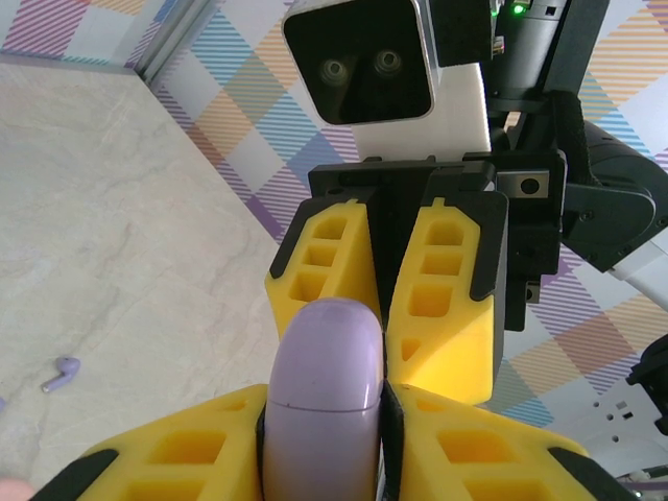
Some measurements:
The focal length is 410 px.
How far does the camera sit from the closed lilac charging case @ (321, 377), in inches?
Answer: It's 2.7 in away.
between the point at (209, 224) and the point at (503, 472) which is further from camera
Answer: Looks like the point at (209, 224).
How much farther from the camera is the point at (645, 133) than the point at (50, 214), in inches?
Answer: Estimated 5.9 in.
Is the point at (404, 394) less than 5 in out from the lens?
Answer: yes
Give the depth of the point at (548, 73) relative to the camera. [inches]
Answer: Estimated at 7.6 in.
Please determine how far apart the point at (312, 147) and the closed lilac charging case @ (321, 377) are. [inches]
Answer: Estimated: 26.9 in.
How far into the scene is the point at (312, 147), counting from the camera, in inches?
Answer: That's 28.4 in.
